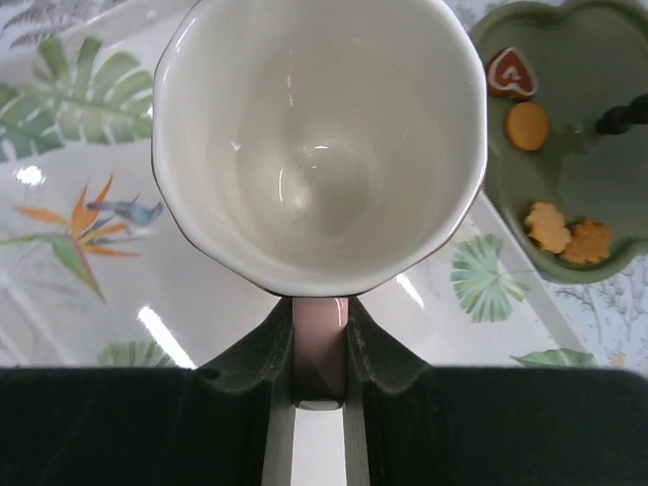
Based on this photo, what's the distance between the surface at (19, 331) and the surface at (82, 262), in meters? 0.050 meters
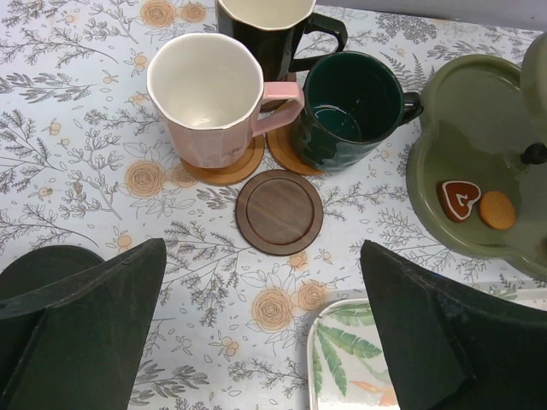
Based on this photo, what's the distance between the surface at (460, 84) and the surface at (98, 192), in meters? 0.429 meters
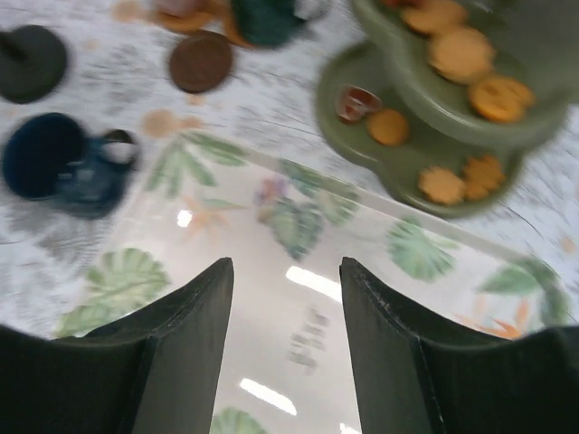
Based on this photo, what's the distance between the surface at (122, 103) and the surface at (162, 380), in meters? 0.444 meters
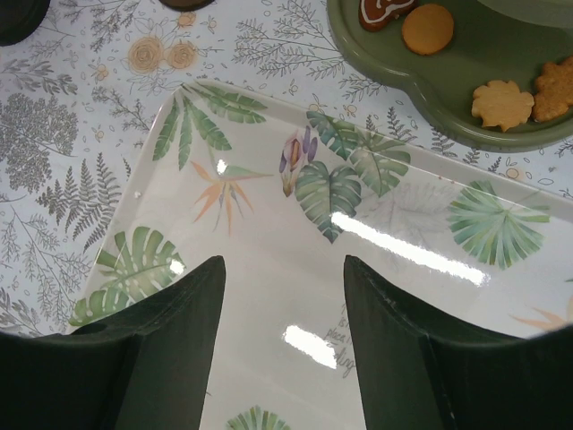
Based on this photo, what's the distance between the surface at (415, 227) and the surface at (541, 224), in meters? 0.092 meters
